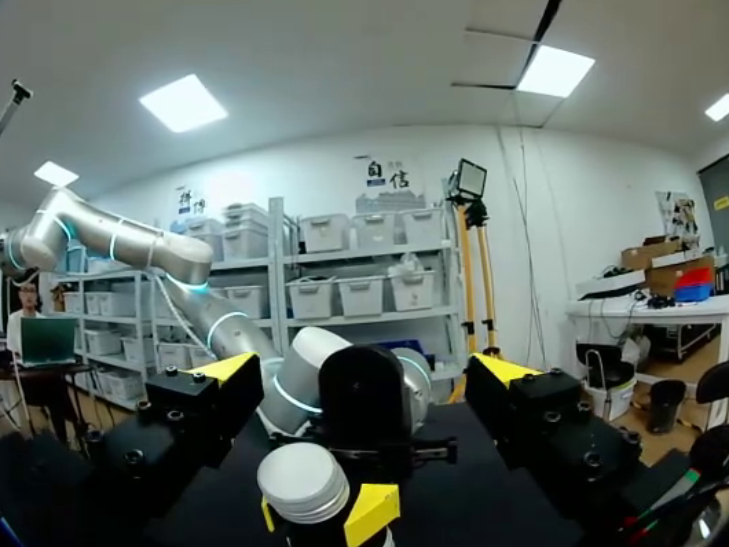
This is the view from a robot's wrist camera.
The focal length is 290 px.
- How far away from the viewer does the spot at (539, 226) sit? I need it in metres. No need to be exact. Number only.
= 2.2
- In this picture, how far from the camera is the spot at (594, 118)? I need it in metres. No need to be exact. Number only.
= 2.0
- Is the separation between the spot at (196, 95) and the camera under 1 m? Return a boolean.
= false
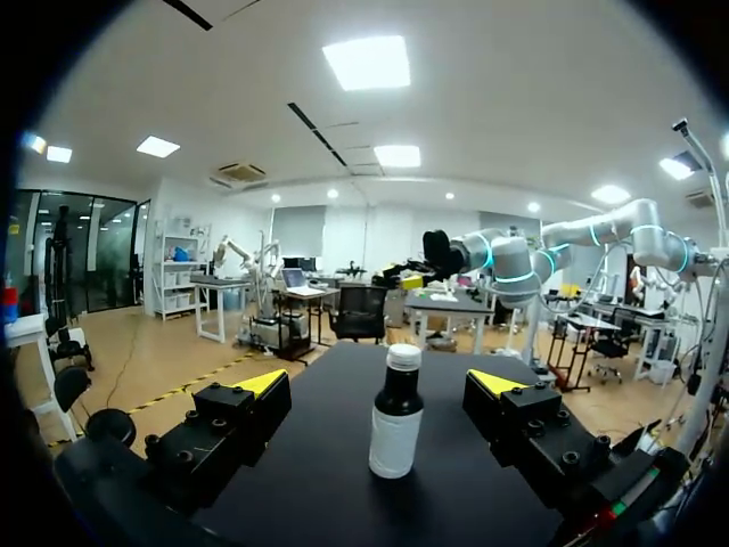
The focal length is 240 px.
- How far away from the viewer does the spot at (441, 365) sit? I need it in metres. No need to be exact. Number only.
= 0.7
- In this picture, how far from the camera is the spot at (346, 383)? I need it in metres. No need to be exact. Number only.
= 0.6
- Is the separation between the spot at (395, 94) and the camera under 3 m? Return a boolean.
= true
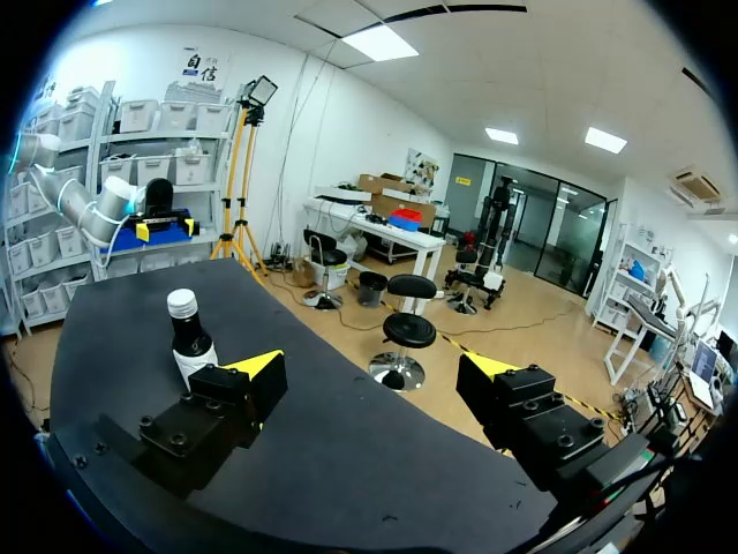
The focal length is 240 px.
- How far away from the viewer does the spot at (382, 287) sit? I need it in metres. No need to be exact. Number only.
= 2.2
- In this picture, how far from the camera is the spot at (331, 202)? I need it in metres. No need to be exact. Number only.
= 2.3
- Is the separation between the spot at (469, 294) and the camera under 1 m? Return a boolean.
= false
